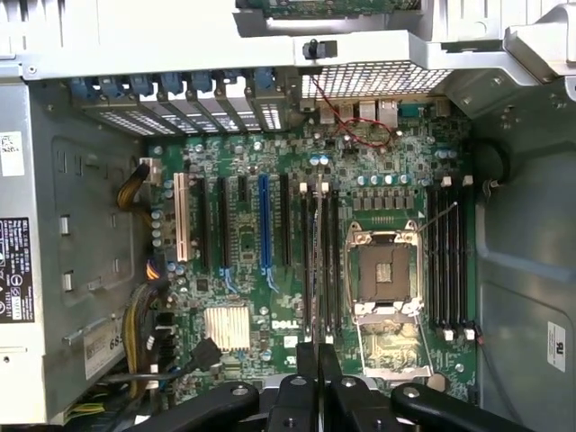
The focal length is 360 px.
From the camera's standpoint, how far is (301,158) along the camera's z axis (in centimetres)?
35.5

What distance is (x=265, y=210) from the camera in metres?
0.348

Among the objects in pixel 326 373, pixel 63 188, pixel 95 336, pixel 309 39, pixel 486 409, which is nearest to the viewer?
pixel 326 373

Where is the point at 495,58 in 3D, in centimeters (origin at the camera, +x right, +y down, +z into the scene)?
(12.6, -9.8, 21.3)

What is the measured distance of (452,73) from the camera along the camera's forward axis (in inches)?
10.35

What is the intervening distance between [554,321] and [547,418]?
0.238 ft

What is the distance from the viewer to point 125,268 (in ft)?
1.050

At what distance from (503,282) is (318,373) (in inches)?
10.48

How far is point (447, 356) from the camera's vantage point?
14.10 inches

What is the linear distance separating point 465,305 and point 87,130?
374mm

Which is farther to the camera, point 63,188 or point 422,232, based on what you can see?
point 422,232

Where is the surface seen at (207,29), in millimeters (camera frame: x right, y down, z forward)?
(-84, -201, 369)

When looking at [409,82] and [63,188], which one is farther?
[409,82]

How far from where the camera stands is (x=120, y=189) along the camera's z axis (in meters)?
0.315

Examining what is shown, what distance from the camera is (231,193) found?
1.172ft

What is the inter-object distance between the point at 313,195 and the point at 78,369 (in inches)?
9.37

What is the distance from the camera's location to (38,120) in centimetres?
21.6

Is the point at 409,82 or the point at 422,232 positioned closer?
the point at 409,82

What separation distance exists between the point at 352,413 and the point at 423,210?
0.302 meters

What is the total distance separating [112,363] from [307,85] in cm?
28.1

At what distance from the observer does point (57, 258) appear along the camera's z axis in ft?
0.754

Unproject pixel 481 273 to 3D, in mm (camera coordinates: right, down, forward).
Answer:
(190, 52, 343)

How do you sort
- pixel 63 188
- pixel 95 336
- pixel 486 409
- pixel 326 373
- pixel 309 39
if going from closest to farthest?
1. pixel 326 373
2. pixel 309 39
3. pixel 63 188
4. pixel 95 336
5. pixel 486 409
